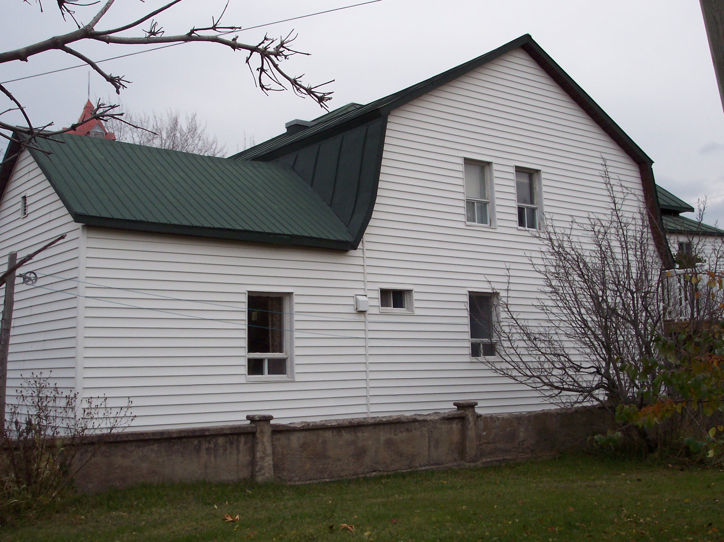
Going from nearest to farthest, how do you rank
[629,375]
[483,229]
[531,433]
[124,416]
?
1. [629,375]
2. [124,416]
3. [531,433]
4. [483,229]

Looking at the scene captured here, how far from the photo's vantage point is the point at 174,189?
1234cm

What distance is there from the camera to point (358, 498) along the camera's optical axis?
8837 mm

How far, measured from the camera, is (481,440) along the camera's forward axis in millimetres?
11604

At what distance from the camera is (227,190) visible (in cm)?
1310

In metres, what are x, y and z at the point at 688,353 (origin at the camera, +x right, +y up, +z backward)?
(2.57, -0.65, -5.91)

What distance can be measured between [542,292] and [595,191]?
3746 mm

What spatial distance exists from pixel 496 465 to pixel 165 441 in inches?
210

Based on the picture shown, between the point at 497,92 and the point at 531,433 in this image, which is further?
the point at 497,92

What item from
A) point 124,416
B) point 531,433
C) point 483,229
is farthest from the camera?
point 483,229

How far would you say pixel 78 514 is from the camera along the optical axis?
7.74m

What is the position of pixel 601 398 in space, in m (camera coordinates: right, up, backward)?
(5.01, -2.67, -15.59)

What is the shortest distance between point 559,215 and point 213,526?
453 inches

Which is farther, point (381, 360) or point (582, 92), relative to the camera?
point (582, 92)

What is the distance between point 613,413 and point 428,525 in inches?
237

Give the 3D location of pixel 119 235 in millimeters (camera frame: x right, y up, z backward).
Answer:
(-3552, 520, -10838)

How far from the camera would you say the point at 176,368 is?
11.0 m

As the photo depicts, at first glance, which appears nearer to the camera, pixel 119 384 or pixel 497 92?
pixel 119 384

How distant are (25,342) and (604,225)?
11920 mm

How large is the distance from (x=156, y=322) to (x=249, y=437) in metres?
2.55

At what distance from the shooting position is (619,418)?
216 inches

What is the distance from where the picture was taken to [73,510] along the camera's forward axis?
780 cm

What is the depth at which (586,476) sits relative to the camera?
10.7 metres
